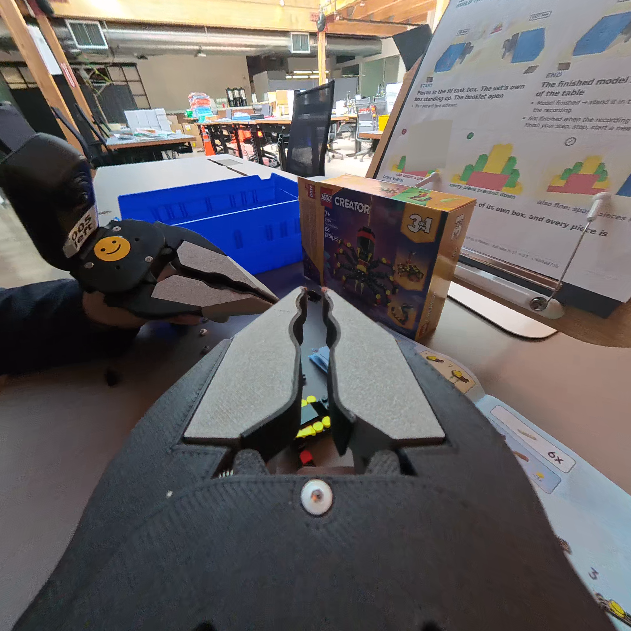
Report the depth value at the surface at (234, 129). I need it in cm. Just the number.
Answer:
457.6
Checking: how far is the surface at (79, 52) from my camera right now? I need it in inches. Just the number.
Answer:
191.2
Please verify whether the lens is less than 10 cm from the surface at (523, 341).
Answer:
nope
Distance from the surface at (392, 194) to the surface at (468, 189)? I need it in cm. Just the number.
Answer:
9.7
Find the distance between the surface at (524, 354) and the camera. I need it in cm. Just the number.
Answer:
26.9
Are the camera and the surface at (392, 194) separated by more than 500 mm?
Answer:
nope
